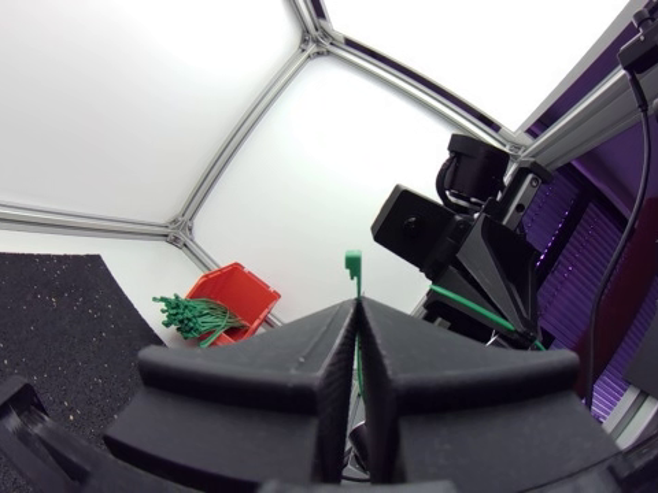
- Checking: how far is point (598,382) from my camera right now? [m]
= 1.606
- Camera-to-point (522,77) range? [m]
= 0.446
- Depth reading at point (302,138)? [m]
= 0.841
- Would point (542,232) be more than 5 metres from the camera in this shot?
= No.
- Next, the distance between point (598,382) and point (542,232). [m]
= 1.429
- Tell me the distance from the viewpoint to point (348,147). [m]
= 0.812
